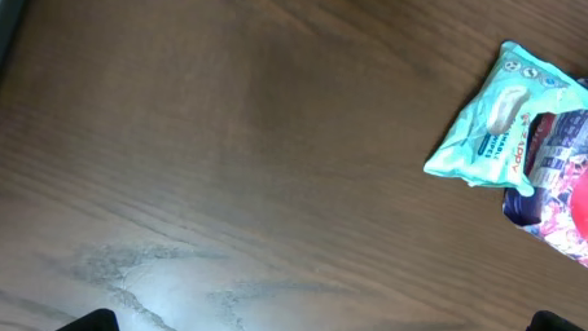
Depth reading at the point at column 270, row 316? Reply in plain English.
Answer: Looks like 12.6 in.
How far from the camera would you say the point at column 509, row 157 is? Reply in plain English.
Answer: About 12.4 in from the camera.
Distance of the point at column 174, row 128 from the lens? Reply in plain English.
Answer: I'd say 12.4 in.
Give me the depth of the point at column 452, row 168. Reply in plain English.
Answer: That's 12.9 in.
